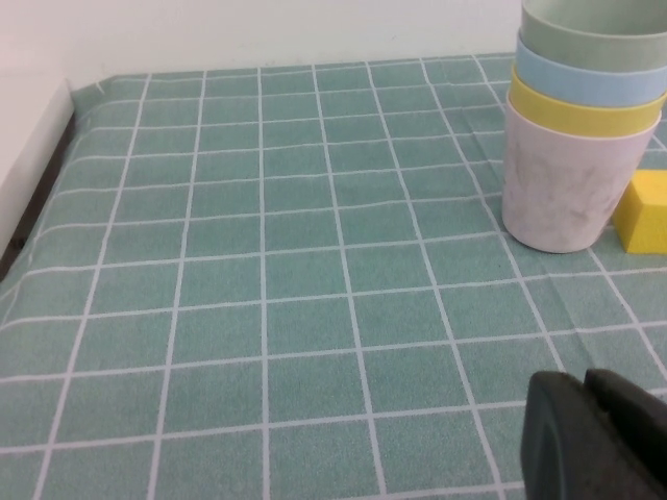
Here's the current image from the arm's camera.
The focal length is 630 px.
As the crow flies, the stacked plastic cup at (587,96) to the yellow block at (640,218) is 3.8 in.
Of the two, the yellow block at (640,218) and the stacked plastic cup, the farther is the yellow block.
